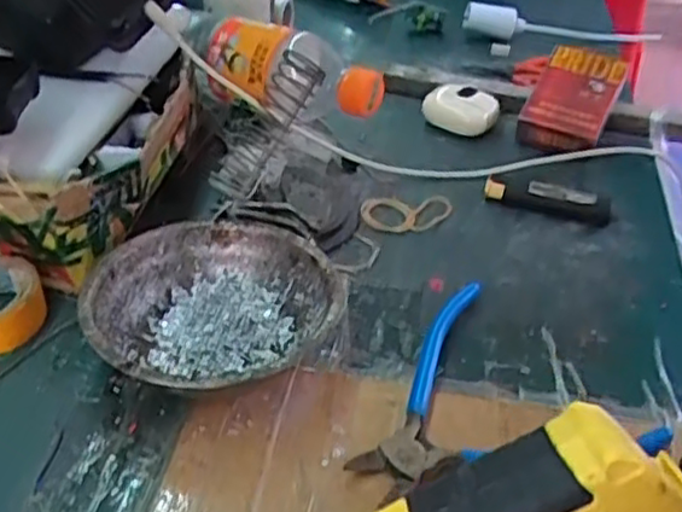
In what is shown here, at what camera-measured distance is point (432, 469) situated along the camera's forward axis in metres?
0.351

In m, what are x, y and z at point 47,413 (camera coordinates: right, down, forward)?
(-0.145, 0.078, 0.379)

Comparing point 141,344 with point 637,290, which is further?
point 637,290

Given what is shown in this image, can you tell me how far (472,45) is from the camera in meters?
0.734

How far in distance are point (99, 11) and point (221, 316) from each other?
19.1 cm

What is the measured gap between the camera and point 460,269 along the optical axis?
0.474 m

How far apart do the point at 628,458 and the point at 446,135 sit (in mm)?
420

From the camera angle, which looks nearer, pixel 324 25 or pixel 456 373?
pixel 456 373

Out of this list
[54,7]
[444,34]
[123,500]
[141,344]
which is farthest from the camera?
[444,34]

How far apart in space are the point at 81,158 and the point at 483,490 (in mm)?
322

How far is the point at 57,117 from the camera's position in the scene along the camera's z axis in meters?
0.457

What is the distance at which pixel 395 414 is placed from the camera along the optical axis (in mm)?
385

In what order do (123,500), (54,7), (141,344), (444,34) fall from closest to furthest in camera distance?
1. (123,500)
2. (141,344)
3. (54,7)
4. (444,34)

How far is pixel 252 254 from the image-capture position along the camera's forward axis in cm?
44.1

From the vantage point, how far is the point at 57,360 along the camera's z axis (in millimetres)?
404

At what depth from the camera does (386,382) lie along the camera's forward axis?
40.1 cm

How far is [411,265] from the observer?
473mm

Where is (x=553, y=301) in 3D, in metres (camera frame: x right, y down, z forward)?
(0.124, 0.026, 0.461)

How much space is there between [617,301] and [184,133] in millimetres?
287

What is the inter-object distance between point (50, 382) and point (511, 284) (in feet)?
0.881

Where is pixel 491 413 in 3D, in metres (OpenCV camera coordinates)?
(0.075, 0.078, 0.391)

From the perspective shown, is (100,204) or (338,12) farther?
(338,12)

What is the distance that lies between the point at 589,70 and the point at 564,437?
45.9 cm
